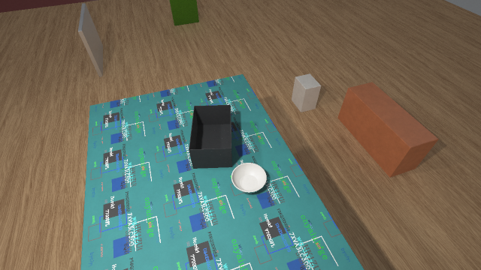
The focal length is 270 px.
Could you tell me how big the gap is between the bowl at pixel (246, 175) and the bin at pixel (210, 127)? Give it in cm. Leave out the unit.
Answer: 3.1
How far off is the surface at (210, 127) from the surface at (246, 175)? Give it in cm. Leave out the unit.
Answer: 29.0
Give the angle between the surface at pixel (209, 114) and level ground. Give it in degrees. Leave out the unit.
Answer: 90
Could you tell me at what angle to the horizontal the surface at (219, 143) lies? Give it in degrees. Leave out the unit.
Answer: 0
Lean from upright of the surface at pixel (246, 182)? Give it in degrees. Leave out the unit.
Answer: 90
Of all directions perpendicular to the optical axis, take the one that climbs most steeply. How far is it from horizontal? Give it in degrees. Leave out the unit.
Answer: 43
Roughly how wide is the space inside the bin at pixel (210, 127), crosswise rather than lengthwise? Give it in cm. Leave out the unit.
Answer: 14.4
